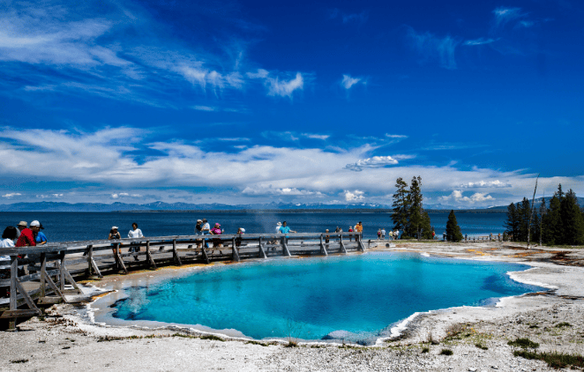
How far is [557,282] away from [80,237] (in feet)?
270

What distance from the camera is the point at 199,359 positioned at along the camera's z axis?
6781 millimetres

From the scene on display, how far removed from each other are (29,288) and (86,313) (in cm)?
258

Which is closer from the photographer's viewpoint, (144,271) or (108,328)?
(108,328)

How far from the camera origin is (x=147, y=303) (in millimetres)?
12320

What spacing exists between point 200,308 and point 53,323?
15.0ft

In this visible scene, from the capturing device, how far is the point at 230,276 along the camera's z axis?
60.0ft

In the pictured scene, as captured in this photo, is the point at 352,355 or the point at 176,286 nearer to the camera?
the point at 352,355

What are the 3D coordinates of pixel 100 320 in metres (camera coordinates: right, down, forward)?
(-5.53, 3.88, 9.89)

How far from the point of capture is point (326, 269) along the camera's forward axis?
21.2 m

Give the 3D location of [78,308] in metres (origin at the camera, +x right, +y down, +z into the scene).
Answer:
(-6.76, 3.89, 10.85)

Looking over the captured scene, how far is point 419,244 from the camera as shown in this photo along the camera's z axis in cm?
3541

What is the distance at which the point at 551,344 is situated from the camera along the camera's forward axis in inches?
290

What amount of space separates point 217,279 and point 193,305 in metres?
4.61

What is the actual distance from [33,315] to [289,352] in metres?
7.47

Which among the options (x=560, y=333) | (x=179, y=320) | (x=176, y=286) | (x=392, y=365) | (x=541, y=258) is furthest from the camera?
(x=541, y=258)

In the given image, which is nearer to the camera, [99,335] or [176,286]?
[99,335]

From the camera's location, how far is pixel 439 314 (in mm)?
11055

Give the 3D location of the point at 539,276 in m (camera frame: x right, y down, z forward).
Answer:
(12.40, 4.53, 17.20)

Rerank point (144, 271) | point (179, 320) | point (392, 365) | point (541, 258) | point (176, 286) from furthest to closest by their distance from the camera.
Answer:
point (541, 258), point (144, 271), point (176, 286), point (179, 320), point (392, 365)

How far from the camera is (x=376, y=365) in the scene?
6.47 m

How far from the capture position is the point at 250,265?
844 inches

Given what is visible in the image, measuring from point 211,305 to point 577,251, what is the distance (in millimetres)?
29918
